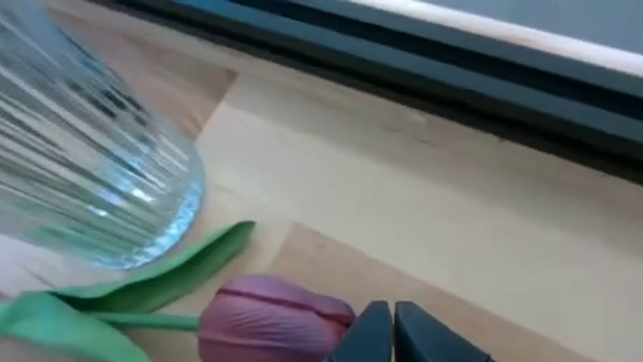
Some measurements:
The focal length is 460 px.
<question>Sorting the maroon tulip near column 269, row 336 and the black frame rail near column 541, row 98 by pixel x in ascending order, which comes first, the maroon tulip near column 269, row 336 or the black frame rail near column 541, row 98?</question>
<answer>the maroon tulip</answer>
<question>If the black frame rail near column 541, row 98 were pushed to the right in the image, would it end up nearer the photo's centre?</question>
<answer>no</answer>
